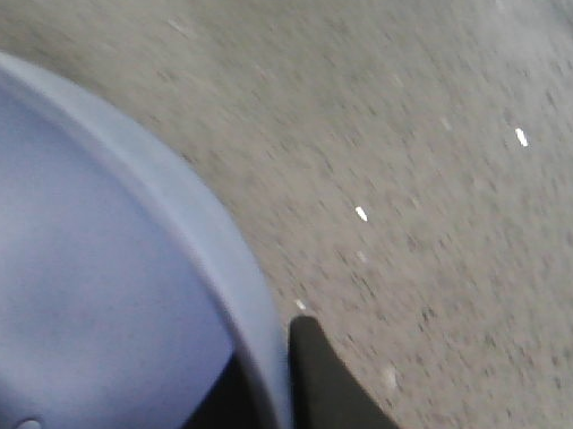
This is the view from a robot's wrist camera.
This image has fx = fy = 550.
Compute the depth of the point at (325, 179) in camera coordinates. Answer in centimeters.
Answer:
31.5 cm
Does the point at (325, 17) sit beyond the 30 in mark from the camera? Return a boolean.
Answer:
False
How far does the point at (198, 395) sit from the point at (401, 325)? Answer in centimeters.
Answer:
18.6 cm
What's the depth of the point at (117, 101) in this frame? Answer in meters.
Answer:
0.339 m
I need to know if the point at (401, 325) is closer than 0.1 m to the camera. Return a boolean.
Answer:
False
